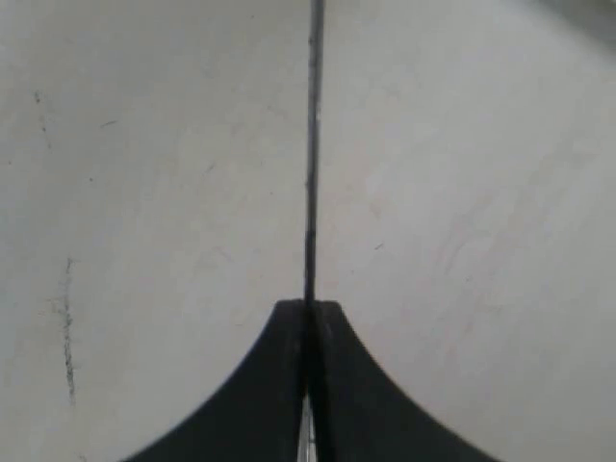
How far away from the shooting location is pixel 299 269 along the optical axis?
21.5cm

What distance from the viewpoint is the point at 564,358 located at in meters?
0.229

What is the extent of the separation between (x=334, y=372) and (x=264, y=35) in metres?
0.158

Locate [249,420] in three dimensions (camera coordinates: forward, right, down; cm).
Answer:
(6.8, -0.8, 3.0)

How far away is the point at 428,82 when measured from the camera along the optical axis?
20.8cm

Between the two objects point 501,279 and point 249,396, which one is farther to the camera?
point 501,279

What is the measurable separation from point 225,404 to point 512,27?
7.94 inches

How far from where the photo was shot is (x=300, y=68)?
204mm

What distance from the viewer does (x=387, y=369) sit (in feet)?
0.733

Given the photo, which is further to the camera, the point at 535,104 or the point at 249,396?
the point at 535,104

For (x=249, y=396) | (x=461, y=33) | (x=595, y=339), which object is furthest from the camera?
(x=595, y=339)

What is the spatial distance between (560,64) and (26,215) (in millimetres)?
240

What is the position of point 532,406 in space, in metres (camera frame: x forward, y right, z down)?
(0.231, 0.109, 0.095)

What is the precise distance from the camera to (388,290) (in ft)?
0.718

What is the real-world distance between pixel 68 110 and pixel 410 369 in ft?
0.623

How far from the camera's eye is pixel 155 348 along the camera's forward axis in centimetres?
21.4

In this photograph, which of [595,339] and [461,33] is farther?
[595,339]

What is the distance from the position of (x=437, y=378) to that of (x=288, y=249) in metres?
0.094

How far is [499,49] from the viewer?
0.685 ft

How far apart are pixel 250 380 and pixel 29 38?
18.3 cm

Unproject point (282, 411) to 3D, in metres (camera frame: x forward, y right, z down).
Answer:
(0.070, -0.003, 0.030)

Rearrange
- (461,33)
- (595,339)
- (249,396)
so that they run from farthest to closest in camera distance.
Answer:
1. (595,339)
2. (461,33)
3. (249,396)

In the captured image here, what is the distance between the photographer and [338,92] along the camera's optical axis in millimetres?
206
